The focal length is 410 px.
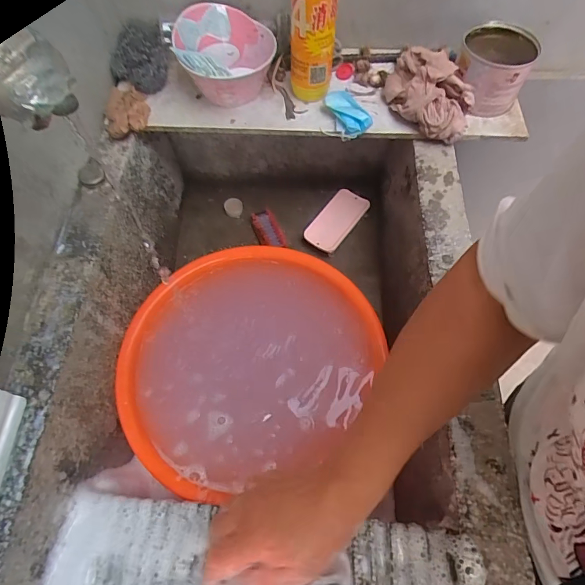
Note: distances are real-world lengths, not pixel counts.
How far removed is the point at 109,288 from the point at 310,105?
0.376 m

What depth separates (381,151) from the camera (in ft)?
2.358

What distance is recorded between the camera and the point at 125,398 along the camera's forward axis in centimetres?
52.0

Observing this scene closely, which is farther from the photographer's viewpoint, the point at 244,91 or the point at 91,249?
the point at 244,91

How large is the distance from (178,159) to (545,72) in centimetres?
62.0

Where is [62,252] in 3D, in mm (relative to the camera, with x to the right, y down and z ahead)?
(-280, -49, 503)

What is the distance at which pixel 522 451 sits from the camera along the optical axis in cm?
37.2

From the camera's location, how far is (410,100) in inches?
21.66

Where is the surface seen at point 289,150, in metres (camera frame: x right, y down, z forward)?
(-0.005, -0.251, 0.725)

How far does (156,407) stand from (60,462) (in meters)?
0.118

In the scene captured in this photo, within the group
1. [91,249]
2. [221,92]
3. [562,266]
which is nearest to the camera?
[562,266]

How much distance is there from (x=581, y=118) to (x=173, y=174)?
71.5 centimetres

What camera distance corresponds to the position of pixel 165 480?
48.0 centimetres

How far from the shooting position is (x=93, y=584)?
0.421m

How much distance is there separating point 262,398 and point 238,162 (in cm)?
44.2

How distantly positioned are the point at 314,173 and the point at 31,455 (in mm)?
604

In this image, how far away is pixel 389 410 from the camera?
31.0 centimetres

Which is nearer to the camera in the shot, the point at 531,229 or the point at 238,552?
the point at 531,229

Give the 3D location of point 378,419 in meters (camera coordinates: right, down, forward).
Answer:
(0.065, 0.096, 0.313)

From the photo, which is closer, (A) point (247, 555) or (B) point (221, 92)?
(A) point (247, 555)

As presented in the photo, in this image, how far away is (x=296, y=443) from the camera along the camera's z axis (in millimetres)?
497

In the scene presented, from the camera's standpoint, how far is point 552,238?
223mm

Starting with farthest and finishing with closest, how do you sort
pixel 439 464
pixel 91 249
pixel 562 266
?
pixel 91 249 → pixel 439 464 → pixel 562 266
